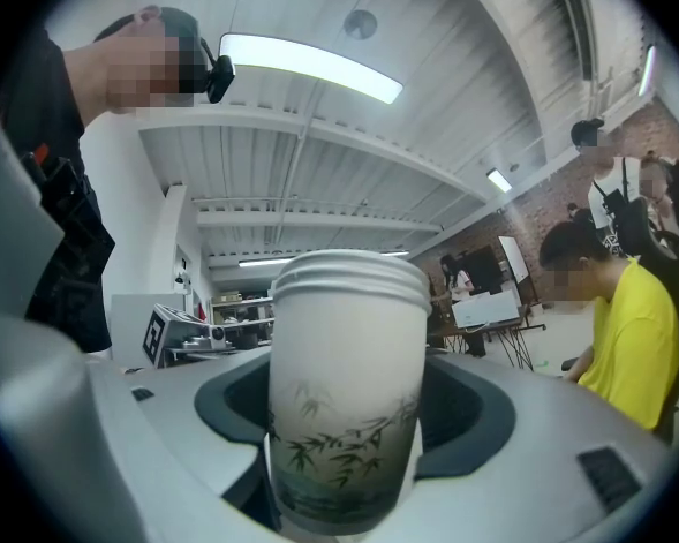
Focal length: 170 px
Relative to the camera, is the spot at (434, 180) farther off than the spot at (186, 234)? yes
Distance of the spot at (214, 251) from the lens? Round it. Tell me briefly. Seen from the camera, the spot at (214, 251) lies at a depth of 337 cm.
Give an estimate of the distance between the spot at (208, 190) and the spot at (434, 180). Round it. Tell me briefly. The Euclidean distance from the spot at (208, 190) to the spot at (434, 180) measures 352 cm.
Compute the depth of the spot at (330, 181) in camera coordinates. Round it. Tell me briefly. From the viewpoint of this photo, the spot at (330, 181) is 231 cm away.
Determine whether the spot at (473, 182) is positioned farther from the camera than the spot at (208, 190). yes
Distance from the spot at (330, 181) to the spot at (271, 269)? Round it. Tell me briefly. The Euclidean distance from the spot at (271, 269) to the spot at (330, 181) measures 291 cm.
